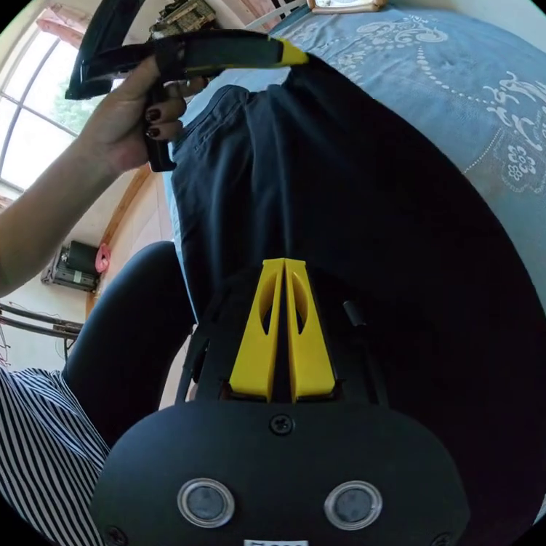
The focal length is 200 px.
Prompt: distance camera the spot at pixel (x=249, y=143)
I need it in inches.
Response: 11.5 in

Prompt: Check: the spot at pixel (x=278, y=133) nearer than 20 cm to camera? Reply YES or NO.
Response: NO

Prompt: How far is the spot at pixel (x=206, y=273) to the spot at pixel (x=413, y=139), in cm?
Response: 31.3 cm

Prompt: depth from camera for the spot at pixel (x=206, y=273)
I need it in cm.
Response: 28.0 cm

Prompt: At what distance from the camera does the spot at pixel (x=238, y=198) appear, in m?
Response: 0.279 m

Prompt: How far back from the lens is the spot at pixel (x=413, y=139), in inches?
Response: 6.5 in

